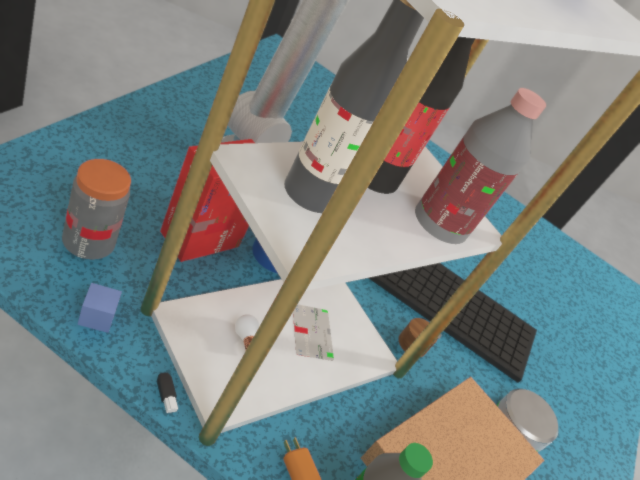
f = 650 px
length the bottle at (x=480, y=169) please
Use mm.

about 174 millimetres

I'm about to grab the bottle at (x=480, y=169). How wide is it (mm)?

about 63 millimetres

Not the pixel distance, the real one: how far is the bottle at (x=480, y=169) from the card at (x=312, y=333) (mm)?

about 358 millimetres

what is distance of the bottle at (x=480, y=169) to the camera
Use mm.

about 634 millimetres

